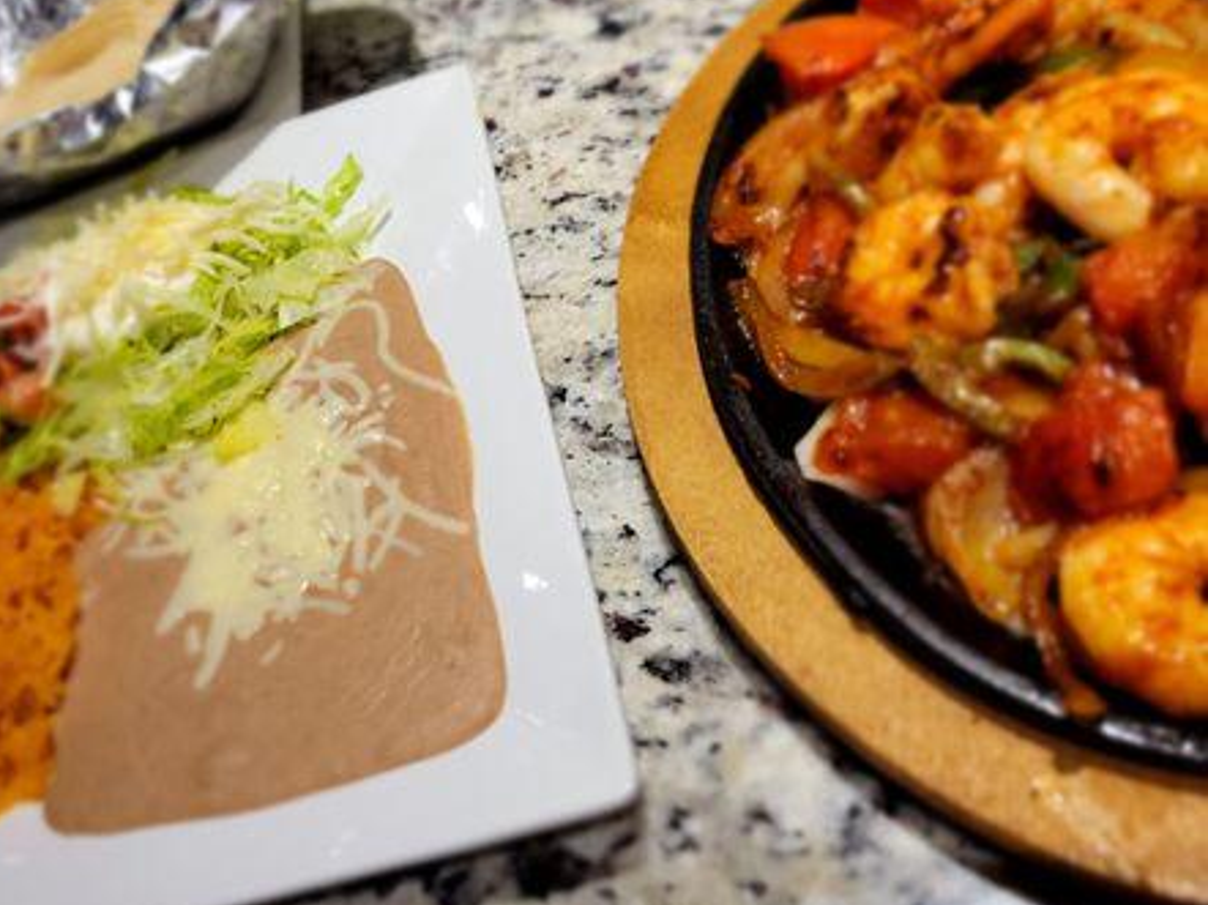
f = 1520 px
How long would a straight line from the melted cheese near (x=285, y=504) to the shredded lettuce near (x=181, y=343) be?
6.8 centimetres
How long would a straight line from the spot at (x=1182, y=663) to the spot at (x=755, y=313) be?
11.0 centimetres
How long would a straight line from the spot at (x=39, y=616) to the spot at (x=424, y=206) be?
13.6 centimetres
